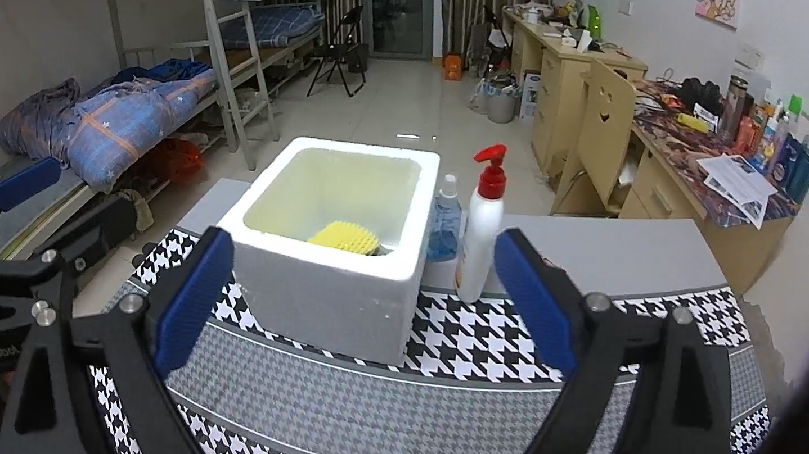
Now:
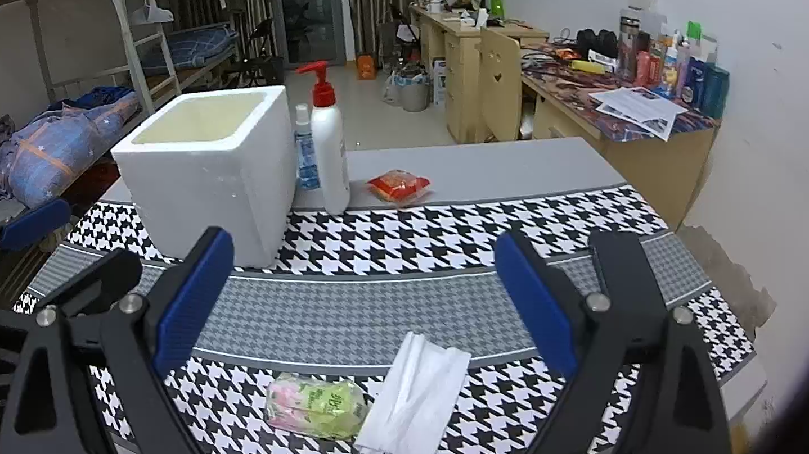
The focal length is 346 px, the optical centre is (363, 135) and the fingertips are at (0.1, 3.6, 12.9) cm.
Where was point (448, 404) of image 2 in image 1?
out of view
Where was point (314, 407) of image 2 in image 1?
out of view
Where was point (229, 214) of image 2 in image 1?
[372, 326]
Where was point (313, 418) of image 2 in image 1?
out of view
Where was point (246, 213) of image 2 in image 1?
[395, 331]
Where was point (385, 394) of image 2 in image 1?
out of view
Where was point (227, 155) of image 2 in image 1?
[392, 284]
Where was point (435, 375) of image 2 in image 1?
out of view
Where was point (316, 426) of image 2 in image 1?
out of view
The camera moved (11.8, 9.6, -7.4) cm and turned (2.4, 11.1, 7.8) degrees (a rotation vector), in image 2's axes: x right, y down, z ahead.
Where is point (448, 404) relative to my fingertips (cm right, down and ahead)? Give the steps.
Match in image 1: out of view, so can't triangulate
Estimated depth ~ 20.8 cm
Right of the camera ~ 6.9 cm
Down from the camera ~ 21.6 cm
Offset = (right, down, depth) - fingertips = (6.9, 21.6, 20.8) - (0.1, 3.6, 12.9) = (6.8, 18.0, 7.9) cm
If I closed now, would that point be between the fingertips? no
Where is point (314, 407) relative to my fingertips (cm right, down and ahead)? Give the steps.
Match in image 1: out of view, so can't triangulate
Estimated depth ~ 19.8 cm
Right of the camera ~ -3.7 cm
Down from the camera ~ 20.5 cm
Offset = (right, down, depth) - fingertips = (-3.7, 20.5, 19.8) - (0.1, 3.6, 12.9) = (-3.8, 16.9, 6.9) cm
If I closed now, would that point be between the fingertips? no
